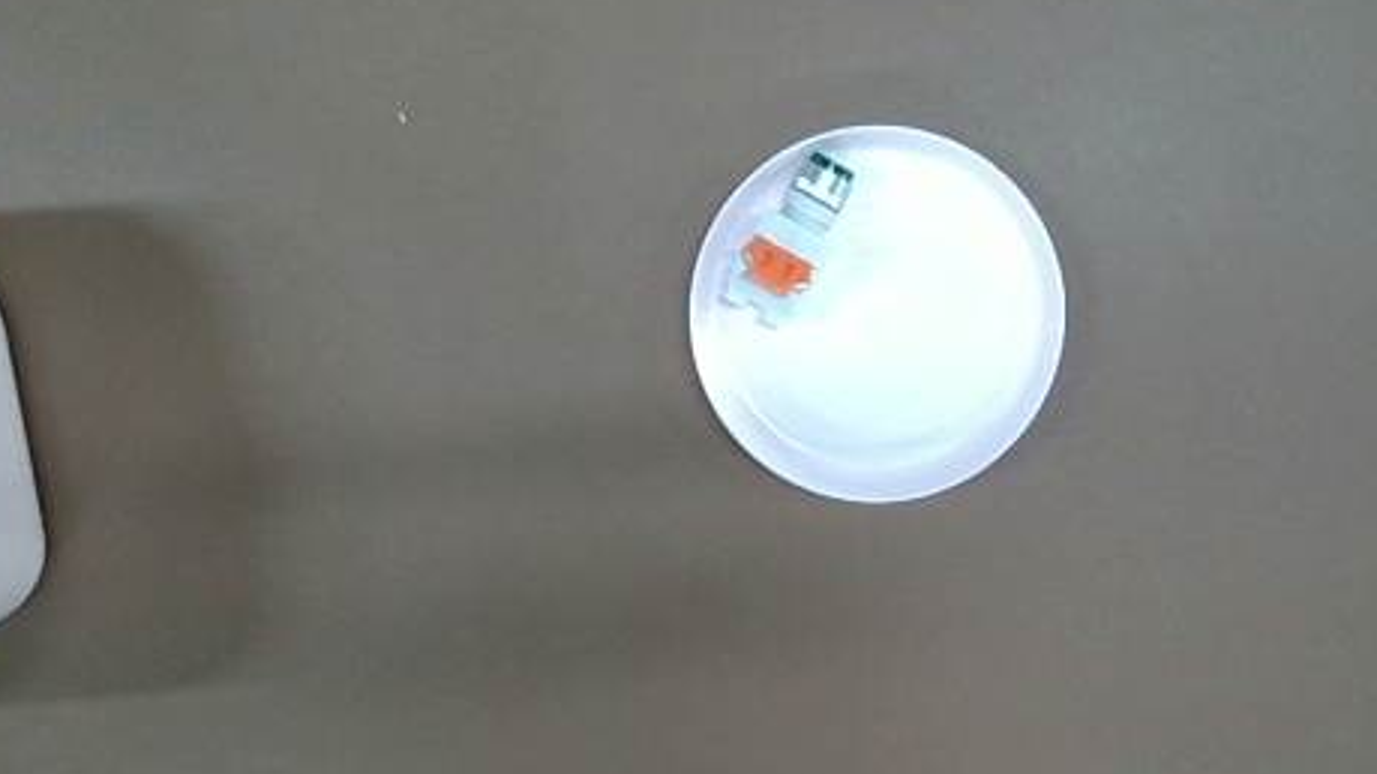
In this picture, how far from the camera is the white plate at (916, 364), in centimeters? Around 58.8 cm.
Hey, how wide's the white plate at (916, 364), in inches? I'd say 7.2 in.
